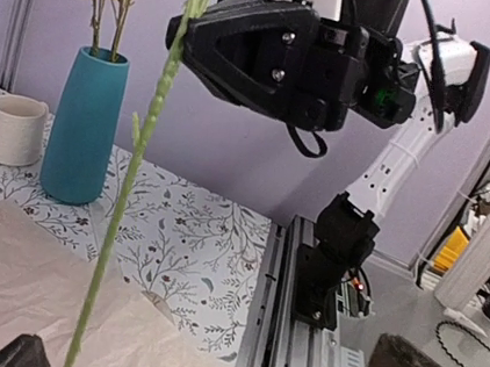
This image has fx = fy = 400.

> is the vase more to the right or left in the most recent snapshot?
left
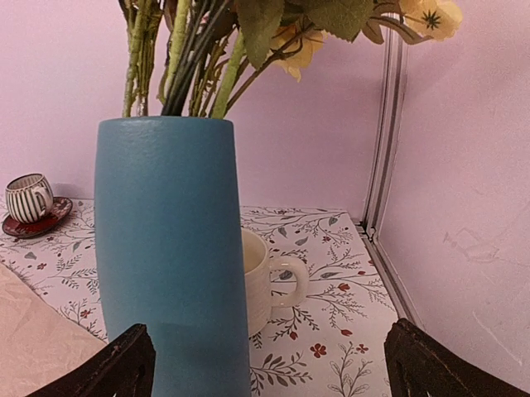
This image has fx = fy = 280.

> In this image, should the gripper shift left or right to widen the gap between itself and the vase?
right
